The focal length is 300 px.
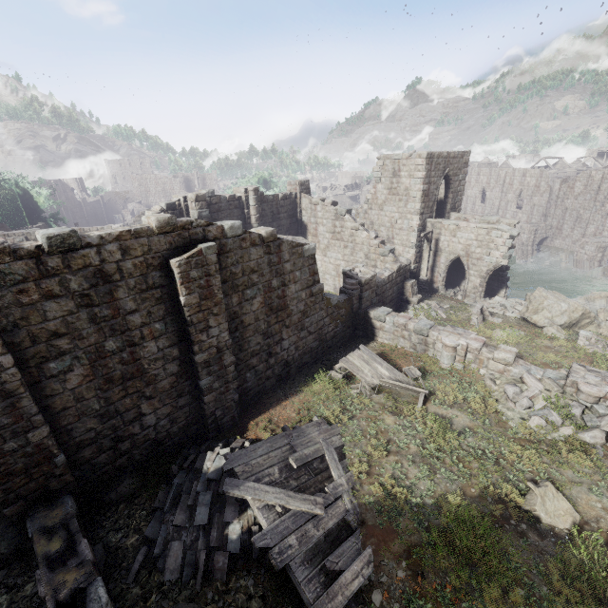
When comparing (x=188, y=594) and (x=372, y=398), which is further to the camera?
(x=372, y=398)

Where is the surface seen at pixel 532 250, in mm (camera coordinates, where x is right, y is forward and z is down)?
(31660, 42125, -7438)

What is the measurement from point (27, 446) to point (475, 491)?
11277 mm

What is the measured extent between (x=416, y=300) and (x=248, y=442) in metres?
14.1

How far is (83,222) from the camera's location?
6956cm

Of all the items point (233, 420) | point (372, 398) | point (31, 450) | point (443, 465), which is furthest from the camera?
point (372, 398)

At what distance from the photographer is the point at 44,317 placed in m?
6.81

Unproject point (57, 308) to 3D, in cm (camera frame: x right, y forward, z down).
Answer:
(-563, 694, 10)

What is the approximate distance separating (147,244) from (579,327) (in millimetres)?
21658

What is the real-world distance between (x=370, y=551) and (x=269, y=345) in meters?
7.27

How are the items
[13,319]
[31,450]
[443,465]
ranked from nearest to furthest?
[13,319], [31,450], [443,465]

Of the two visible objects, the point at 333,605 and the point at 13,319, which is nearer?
the point at 333,605

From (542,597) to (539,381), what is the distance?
7.18 metres

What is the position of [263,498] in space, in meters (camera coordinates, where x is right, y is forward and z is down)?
(-0.97, 7.28, 4.65)

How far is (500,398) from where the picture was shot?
11.4m

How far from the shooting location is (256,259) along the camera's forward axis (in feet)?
35.2

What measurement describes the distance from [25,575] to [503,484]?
40.2 feet

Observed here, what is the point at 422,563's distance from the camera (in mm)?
6859

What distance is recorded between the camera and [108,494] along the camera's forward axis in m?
8.85

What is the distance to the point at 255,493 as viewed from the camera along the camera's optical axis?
7.31 meters

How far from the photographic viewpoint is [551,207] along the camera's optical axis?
134 ft

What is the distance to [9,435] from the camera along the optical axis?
6.69 m

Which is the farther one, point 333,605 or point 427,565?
point 427,565
